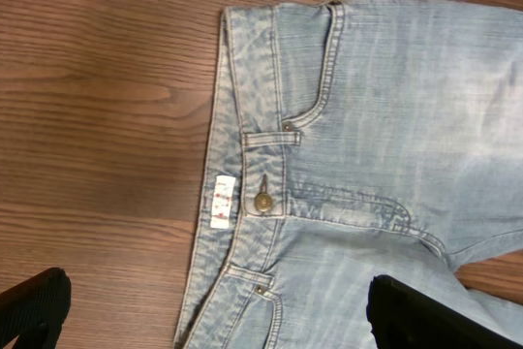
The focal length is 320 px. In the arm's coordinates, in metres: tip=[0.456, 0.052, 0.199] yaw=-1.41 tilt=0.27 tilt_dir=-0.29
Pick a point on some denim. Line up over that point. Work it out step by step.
Denim: at (371, 103)
Where the gripper would land: (194, 164)
Offset right in the picture ≈ 0.169 m
Offset up in the picture ≈ 0.059 m
Picture right, in the arm's axes = (cos(yaw), sin(yaw)) = (cos(-1.41), sin(-1.41)) = (0.160, -0.987)
Picture up, in the arm's axes = (-sin(yaw), cos(yaw)) = (0.987, 0.160)
Move = offset right × picture right + offset up × picture up = 0.169 × (0.160, -0.987) + 0.059 × (0.987, 0.160) = (0.085, -0.157) m
Target = tip + move = (0.456, 0.052) + (0.085, -0.157) = (0.541, -0.105) m
Distance to move = √(0.085² + (-0.157)²) = 0.179 m
Lined up already (within 0.02 m)? 0.179 ≥ 0.02, so no
